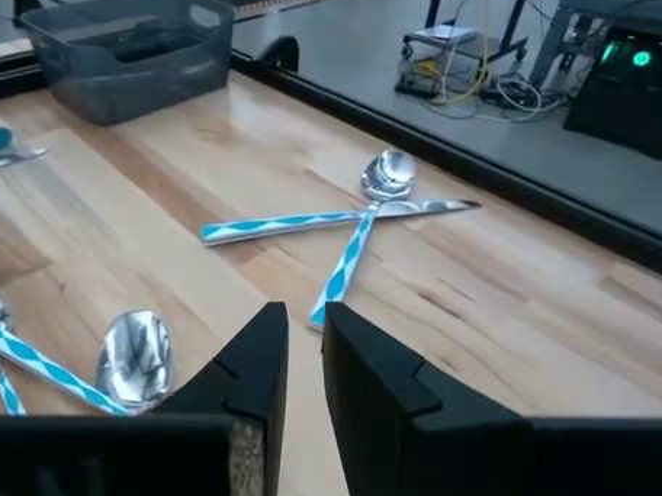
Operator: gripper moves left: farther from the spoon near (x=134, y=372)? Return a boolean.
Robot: False
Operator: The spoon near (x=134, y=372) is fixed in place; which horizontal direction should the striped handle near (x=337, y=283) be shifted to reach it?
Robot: Left
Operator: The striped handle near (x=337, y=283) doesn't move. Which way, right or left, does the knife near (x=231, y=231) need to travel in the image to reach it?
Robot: Right
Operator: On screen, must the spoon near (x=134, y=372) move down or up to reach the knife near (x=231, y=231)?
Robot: Up
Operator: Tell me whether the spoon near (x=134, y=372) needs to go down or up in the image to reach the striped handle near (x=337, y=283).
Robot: Up
